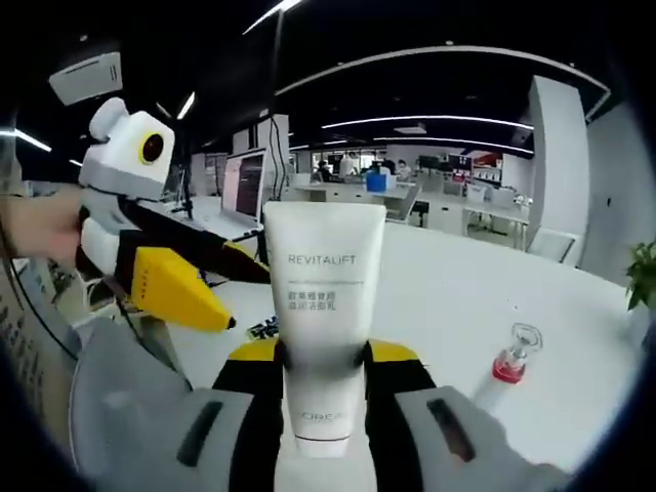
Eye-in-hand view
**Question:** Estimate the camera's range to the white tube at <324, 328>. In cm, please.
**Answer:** 9.7

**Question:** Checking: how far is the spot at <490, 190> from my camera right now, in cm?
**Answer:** 221.0

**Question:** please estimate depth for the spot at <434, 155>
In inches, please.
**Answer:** 189.9

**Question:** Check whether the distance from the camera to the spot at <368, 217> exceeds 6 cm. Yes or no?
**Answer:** yes

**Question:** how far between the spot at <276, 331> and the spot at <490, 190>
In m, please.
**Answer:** 3.085

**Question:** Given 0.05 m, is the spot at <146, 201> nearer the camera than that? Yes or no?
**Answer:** no

